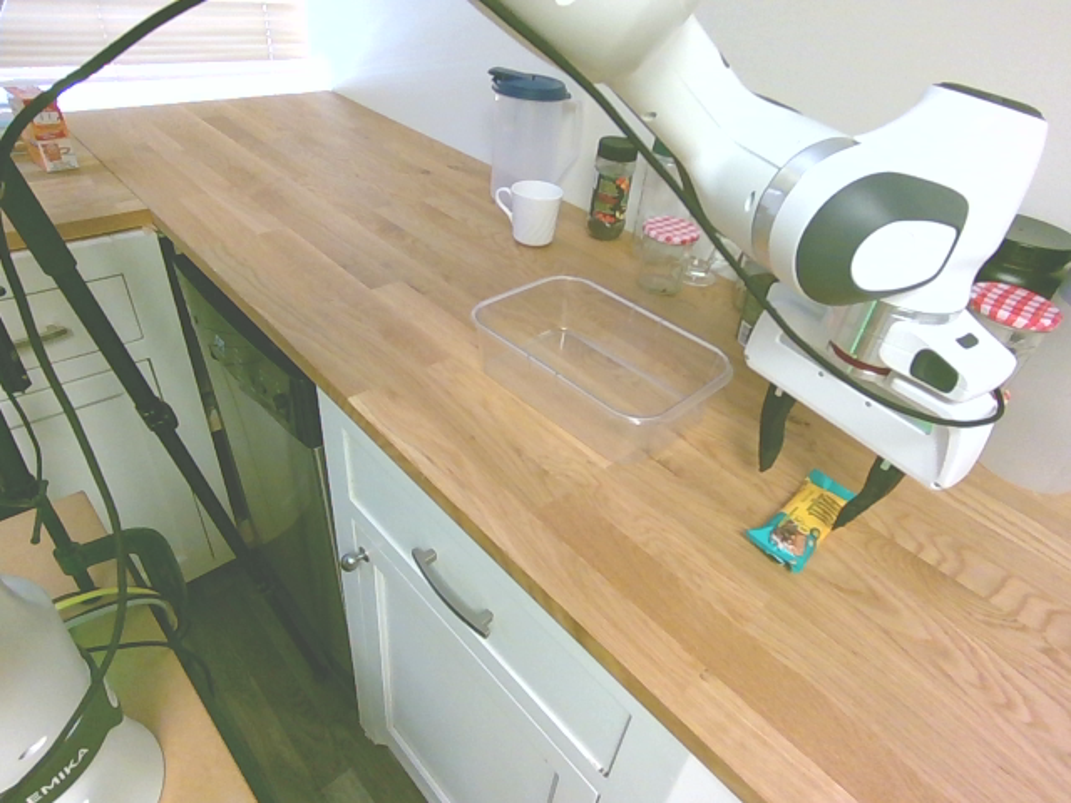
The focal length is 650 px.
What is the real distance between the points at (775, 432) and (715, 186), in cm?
25.1
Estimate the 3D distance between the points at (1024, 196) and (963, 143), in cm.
6.5
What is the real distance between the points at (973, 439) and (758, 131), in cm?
25.5
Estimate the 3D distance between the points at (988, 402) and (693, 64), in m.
0.305
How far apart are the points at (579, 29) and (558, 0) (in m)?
0.015
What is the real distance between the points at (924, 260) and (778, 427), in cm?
23.6
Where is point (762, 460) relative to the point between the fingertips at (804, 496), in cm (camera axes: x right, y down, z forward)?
-3.3, -3.1, 1.6
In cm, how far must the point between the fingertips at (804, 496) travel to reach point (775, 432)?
6.7
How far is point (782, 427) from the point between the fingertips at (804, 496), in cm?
7.0
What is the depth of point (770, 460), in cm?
61.8
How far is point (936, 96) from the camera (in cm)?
38.6
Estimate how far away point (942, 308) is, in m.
0.434
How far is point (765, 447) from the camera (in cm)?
61.1
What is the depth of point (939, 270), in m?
0.392
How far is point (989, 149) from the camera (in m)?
0.373
